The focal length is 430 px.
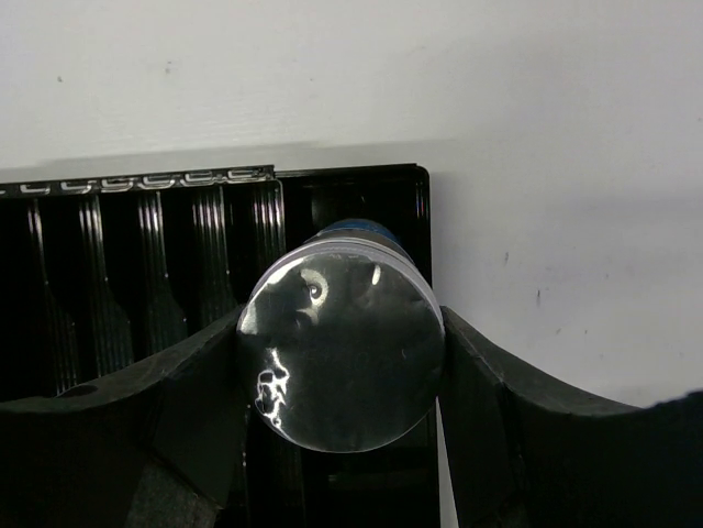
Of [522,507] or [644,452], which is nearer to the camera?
[644,452]

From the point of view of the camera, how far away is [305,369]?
114 millimetres

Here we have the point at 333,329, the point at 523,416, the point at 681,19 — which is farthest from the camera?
the point at 681,19

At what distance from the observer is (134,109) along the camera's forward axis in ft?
1.014

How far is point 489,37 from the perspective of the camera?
11.61 inches

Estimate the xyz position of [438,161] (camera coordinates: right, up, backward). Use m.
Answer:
(0.055, 0.071, -0.304)

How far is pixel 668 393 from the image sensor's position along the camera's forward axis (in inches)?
12.31

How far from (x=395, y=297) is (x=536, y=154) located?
0.237m

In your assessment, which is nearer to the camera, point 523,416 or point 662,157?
point 523,416

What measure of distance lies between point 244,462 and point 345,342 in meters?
0.250

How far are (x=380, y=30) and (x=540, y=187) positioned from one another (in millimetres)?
157

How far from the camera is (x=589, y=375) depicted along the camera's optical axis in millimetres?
314

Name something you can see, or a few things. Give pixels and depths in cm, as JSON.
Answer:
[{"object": "shiny silver cap", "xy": [339, 352], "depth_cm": 11.3}]

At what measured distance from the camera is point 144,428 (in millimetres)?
73

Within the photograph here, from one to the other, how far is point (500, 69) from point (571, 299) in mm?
170

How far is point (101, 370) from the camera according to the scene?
0.320 meters

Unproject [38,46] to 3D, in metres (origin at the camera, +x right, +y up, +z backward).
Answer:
(-0.231, 0.154, -0.307)

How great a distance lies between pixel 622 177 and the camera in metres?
0.300
